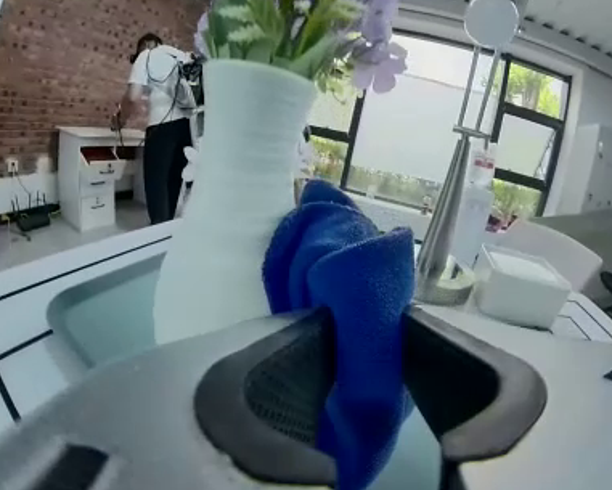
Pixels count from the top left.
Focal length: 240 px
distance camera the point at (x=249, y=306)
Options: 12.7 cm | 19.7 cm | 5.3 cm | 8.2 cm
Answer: 12.7 cm
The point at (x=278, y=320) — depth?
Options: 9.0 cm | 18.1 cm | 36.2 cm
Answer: 9.0 cm
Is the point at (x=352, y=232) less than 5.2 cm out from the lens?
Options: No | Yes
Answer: No
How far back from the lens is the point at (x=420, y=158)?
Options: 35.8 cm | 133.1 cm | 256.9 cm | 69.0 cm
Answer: 256.9 cm
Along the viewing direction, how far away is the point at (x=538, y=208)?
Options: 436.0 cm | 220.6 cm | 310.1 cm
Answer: 220.6 cm
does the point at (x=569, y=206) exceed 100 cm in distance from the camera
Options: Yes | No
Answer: Yes
